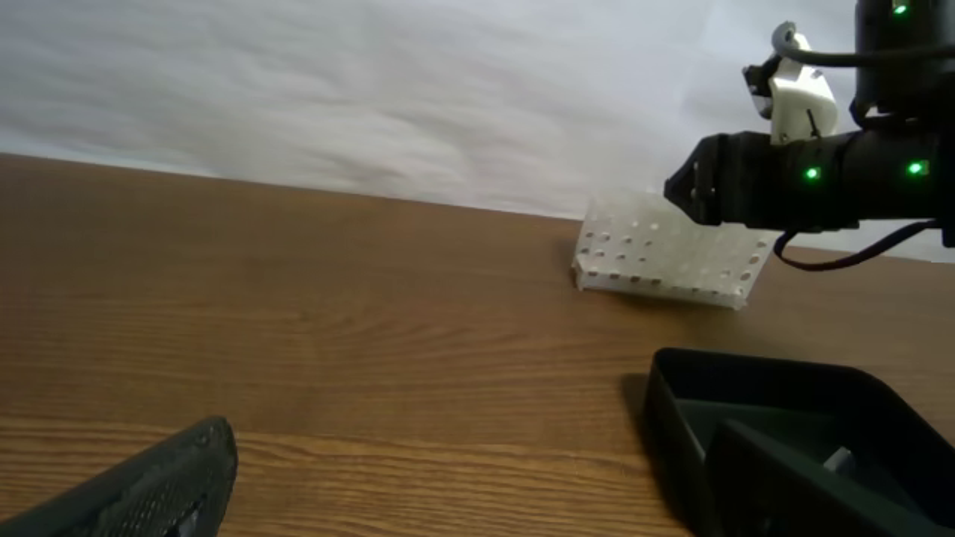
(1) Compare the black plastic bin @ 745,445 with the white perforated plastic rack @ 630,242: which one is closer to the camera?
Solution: The black plastic bin
